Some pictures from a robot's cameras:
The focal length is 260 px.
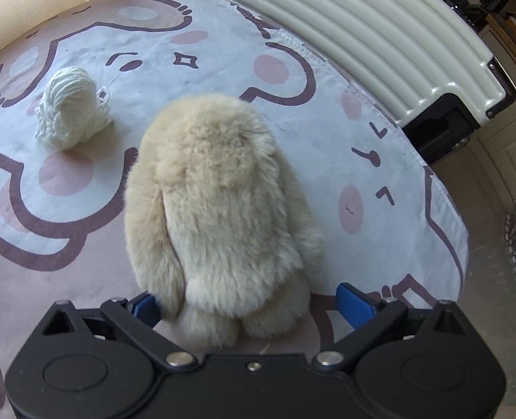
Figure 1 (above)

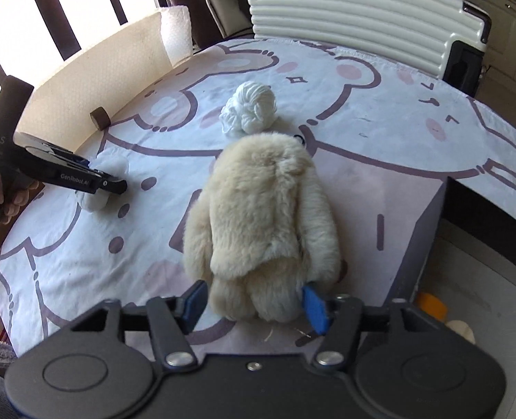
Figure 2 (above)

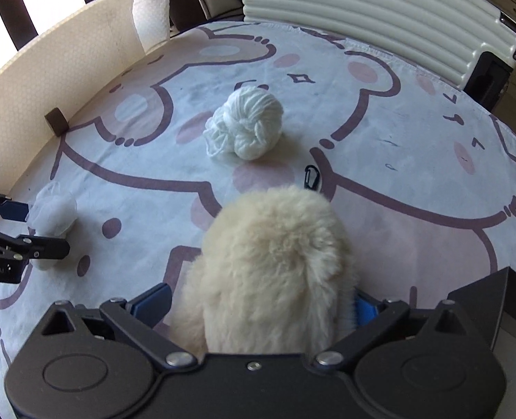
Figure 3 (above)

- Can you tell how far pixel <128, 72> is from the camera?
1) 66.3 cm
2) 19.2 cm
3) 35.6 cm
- 3) 35.6 cm
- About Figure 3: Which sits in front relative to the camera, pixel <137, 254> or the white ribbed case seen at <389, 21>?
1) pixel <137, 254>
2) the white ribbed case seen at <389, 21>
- 1) pixel <137, 254>
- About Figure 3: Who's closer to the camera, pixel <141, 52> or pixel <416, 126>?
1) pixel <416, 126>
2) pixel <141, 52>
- 1) pixel <416, 126>
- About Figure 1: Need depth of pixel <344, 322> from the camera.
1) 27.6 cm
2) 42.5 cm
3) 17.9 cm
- 3) 17.9 cm
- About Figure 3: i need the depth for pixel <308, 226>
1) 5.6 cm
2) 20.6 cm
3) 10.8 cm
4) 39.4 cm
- 3) 10.8 cm
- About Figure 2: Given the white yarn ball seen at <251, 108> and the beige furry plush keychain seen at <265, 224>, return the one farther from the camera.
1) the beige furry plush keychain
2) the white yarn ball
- 2) the white yarn ball
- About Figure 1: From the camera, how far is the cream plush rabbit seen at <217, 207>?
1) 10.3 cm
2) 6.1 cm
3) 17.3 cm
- 1) 10.3 cm
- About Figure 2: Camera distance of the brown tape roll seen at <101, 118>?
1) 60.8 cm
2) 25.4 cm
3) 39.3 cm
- 3) 39.3 cm
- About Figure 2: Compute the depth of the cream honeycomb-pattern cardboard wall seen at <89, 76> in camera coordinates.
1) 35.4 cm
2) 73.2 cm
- 1) 35.4 cm
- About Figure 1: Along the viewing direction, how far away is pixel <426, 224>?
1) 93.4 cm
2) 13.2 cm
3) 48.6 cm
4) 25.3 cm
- 4) 25.3 cm
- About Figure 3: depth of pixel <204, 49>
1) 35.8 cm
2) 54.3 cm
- 1) 35.8 cm
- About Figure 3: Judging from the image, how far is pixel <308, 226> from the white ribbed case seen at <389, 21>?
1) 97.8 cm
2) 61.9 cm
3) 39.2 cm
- 3) 39.2 cm
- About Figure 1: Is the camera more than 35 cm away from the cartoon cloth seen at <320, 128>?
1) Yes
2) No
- 2) No
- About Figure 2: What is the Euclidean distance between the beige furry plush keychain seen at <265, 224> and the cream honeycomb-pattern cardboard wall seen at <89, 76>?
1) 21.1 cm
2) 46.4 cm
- 2) 46.4 cm
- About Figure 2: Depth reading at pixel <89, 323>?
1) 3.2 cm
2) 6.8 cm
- 2) 6.8 cm
